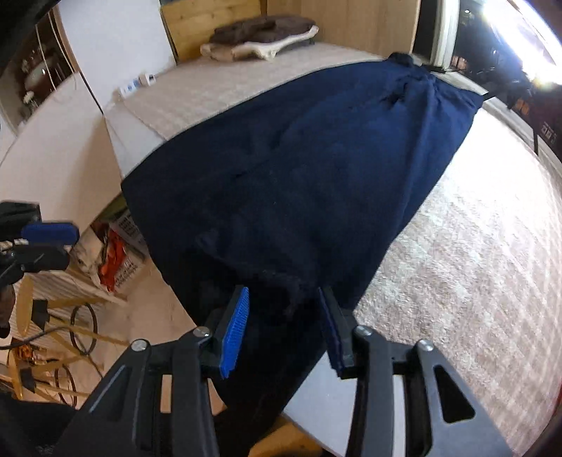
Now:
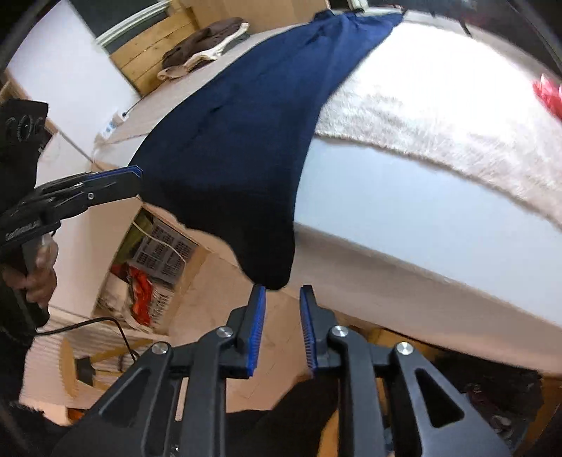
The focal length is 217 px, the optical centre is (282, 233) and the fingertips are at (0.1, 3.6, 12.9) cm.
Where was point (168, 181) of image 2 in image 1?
[160, 238]
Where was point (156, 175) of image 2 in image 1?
[149, 220]
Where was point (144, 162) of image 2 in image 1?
[142, 191]
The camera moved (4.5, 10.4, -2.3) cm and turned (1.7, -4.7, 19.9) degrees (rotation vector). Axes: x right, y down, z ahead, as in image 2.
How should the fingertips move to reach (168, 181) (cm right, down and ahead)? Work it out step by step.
In image 1: (160, 238)
Lens distortion: too large to triangulate
Estimated depth ≈ 20.1 cm
Right of the camera ≈ -12.0 cm
Down from the camera ≈ -5.5 cm
Offset = (right, down, depth) - fingertips = (-12.0, -5.5, 20.1) - (0.1, 3.6, 12.9) = (-12.1, -9.1, 7.2) cm
Would the fingertips close on that exact spot? no
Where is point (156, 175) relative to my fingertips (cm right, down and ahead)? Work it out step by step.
In image 1: (149, 220)
Lens distortion: too large to triangulate
Estimated depth ≈ 21.6 cm
Right of the camera ≈ -14.8 cm
Down from the camera ≈ -6.8 cm
Offset = (right, down, depth) - fingertips = (-14.8, -6.8, 21.6) - (0.1, 3.6, 12.9) = (-14.9, -10.4, 8.7) cm
Would the fingertips close on that exact spot? no
